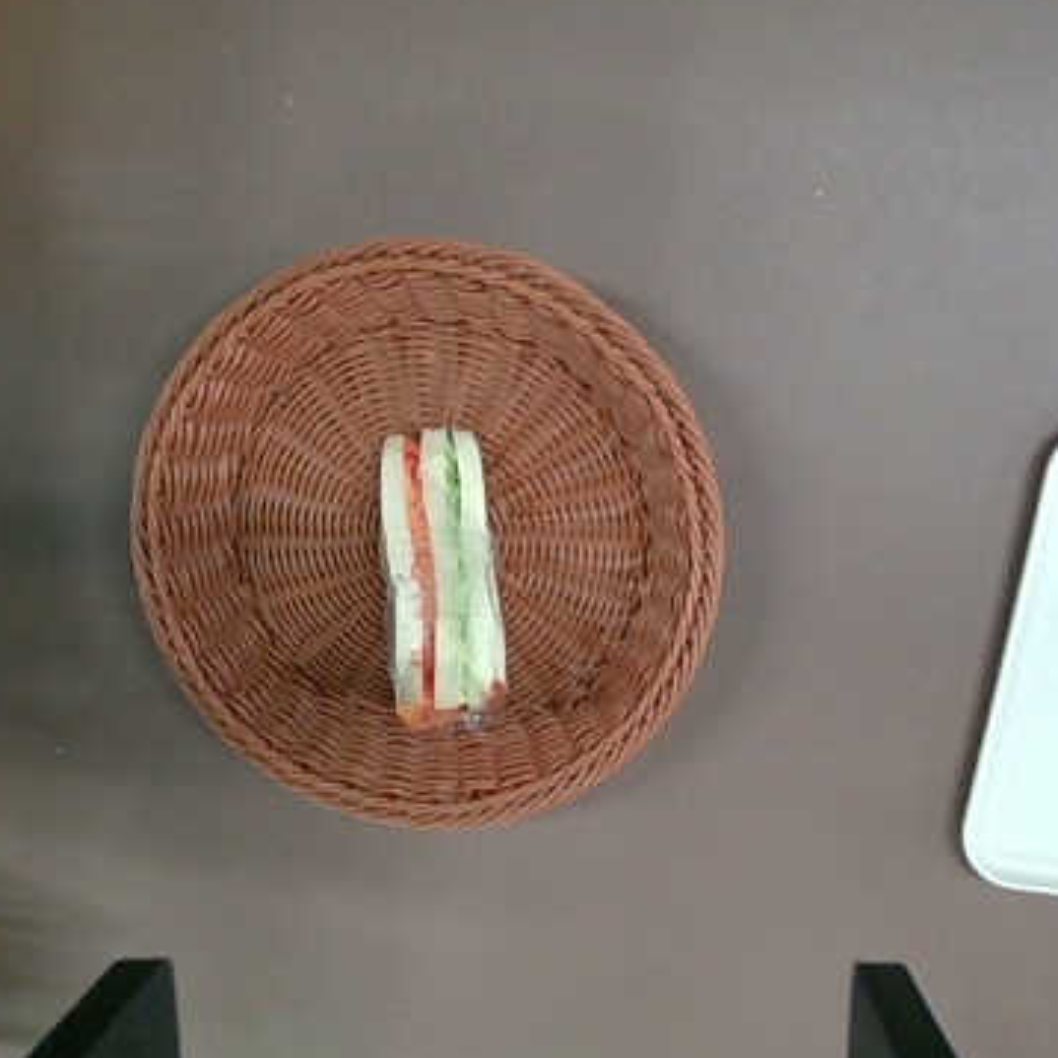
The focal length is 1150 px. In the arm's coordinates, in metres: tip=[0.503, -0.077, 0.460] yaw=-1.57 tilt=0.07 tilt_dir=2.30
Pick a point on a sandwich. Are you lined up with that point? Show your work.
Sandwich: pixel (441, 577)
Spot straight below the gripper: (623, 532)
Offset right in the picture ~ -0.083 m
Offset up in the picture ~ -0.011 m
Picture right, in the arm's axes = (cos(yaw), sin(yaw)) = (cos(-1.57), sin(-1.57)) = (0.001, -1.000)
Picture up, in the arm's axes = (-sin(yaw), cos(yaw)) = (1.000, 0.001)
Move = offset right * picture right + offset up * picture up = -0.083 * (0.001, -1.000) + (-0.011) * (1.000, 0.001) = (-0.011, 0.083) m
Goal = tip + move = (0.503, -0.077) + (-0.011, 0.083) = (0.492, 0.006) m
Length of the move = sqrt((-0.011)**2 + 0.083**2) = 0.084 m
Lined up (within 0.02 m)? 0.084 >= 0.02, so no
